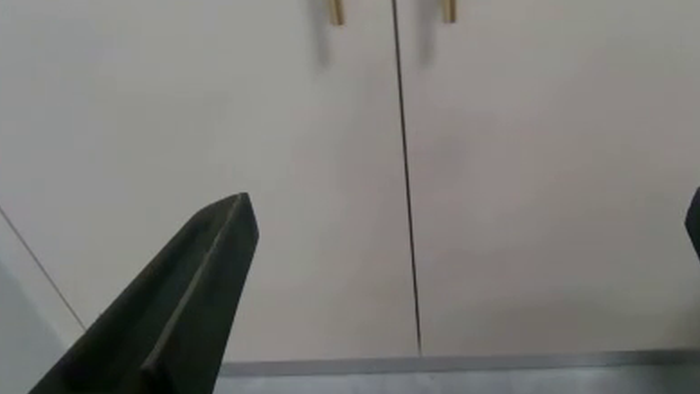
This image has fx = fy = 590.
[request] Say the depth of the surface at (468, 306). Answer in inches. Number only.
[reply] 24.7
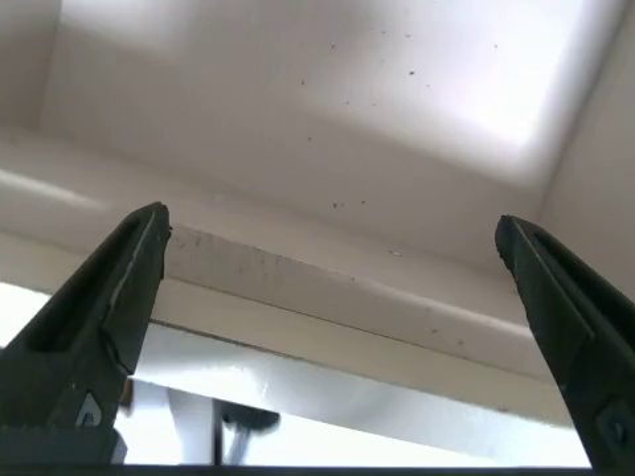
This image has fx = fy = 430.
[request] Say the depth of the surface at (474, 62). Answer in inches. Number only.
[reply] 10.7
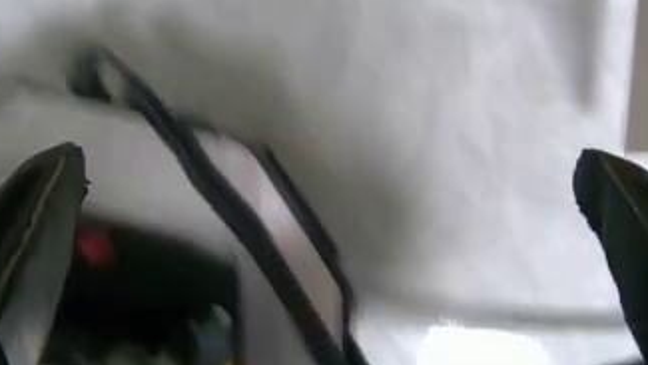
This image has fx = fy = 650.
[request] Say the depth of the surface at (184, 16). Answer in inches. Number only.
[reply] 29.7
